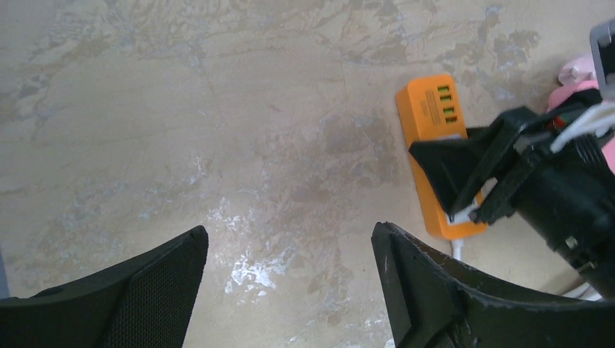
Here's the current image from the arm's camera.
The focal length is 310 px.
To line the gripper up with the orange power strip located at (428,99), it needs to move 12.1cm right.
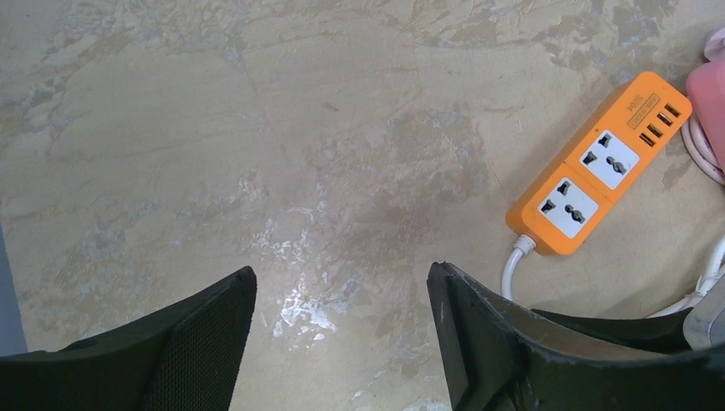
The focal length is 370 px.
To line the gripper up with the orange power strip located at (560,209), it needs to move 15.0cm right.
